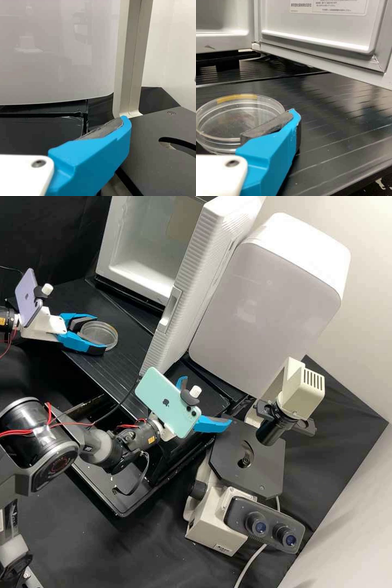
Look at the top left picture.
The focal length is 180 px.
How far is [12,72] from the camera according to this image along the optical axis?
370mm

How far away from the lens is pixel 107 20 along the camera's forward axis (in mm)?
350

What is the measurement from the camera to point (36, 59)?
365 mm

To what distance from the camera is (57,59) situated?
370 mm

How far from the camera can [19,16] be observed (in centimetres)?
32.7

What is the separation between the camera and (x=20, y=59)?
360mm

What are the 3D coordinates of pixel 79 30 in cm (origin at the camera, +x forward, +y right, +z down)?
(35.1, -3.4, -12.8)

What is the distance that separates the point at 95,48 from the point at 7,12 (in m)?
0.163

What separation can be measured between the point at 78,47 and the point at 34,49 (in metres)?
0.083

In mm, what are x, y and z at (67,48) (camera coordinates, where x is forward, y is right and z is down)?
(363, -59, -96)

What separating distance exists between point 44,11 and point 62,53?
0.078 m

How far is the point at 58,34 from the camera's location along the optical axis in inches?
13.72

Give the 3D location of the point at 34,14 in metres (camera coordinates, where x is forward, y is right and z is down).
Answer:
(0.329, -0.111, -0.147)

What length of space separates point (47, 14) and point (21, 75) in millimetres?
128

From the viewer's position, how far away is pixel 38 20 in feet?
1.097

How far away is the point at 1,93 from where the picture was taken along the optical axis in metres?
0.387

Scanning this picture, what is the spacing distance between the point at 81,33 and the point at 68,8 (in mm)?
47
